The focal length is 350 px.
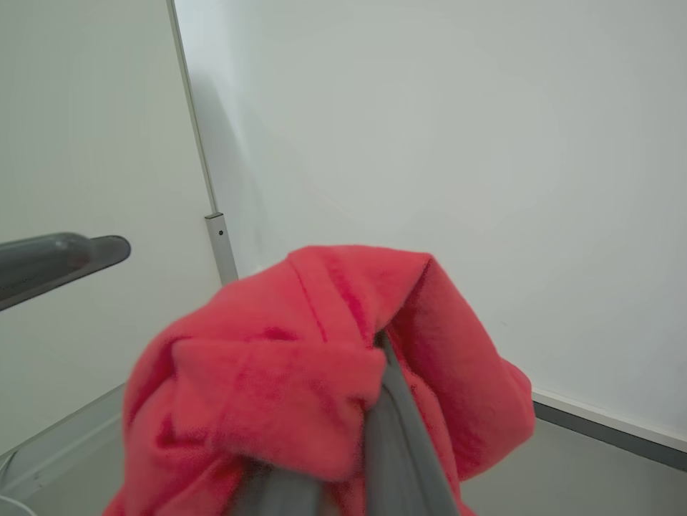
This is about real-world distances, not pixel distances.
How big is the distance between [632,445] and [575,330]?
0.775 feet

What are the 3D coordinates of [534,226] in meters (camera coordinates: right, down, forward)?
(0.318, -0.053, 0.584)

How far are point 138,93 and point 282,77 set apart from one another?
29.2 cm

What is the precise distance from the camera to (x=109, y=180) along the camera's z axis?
2.202 feet

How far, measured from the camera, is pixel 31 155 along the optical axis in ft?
1.86

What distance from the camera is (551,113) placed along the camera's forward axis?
1.696ft

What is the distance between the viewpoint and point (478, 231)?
0.65m

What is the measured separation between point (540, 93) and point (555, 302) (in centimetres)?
33.9

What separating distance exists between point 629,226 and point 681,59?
213 mm

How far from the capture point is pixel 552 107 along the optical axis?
20.22 inches

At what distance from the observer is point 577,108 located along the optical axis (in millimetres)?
494

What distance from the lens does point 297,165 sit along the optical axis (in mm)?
880

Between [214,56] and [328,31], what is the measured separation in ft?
1.23

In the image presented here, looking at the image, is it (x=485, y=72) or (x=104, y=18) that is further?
(x=104, y=18)

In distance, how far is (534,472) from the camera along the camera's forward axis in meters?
0.56

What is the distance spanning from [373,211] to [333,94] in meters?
0.25

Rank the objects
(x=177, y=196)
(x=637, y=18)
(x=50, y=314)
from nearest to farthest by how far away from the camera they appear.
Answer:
(x=637, y=18) → (x=50, y=314) → (x=177, y=196)

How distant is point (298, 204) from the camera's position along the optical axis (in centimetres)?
92.6

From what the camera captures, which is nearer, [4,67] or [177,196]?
[4,67]

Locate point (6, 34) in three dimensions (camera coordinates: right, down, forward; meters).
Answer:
(-0.499, -0.333, 0.525)

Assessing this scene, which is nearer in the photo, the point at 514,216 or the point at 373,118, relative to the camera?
the point at 514,216

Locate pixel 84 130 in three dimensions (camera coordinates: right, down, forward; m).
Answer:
(-0.449, -0.221, 0.627)

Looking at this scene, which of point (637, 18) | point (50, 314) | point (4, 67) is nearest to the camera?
point (637, 18)
